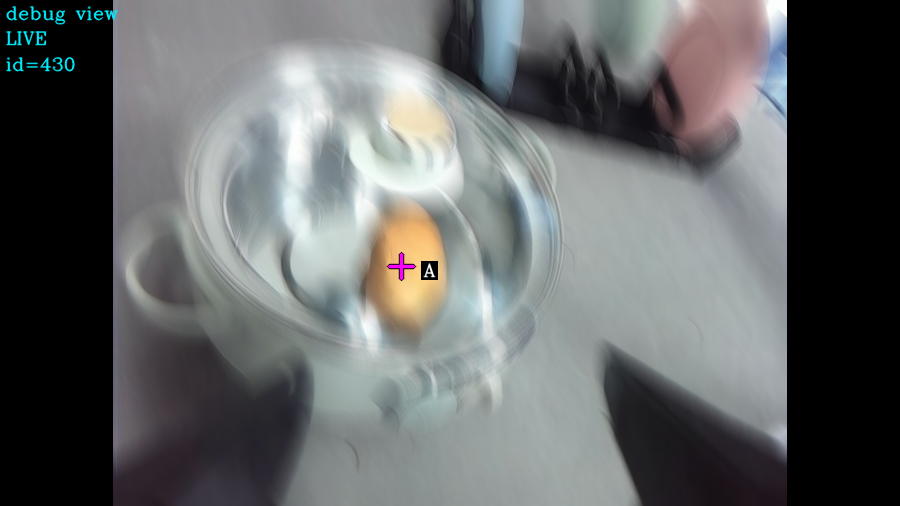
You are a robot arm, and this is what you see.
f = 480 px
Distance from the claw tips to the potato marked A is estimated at 21cm.
